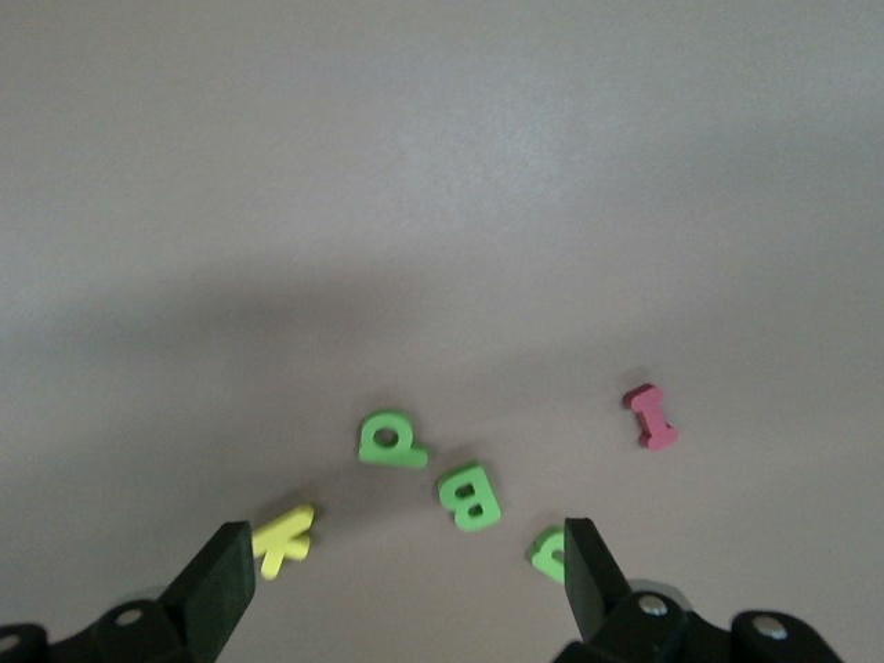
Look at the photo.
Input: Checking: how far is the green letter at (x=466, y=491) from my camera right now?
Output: 260 mm
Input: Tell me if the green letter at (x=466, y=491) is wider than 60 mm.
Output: No
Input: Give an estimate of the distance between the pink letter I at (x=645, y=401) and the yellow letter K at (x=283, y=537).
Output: 184 mm
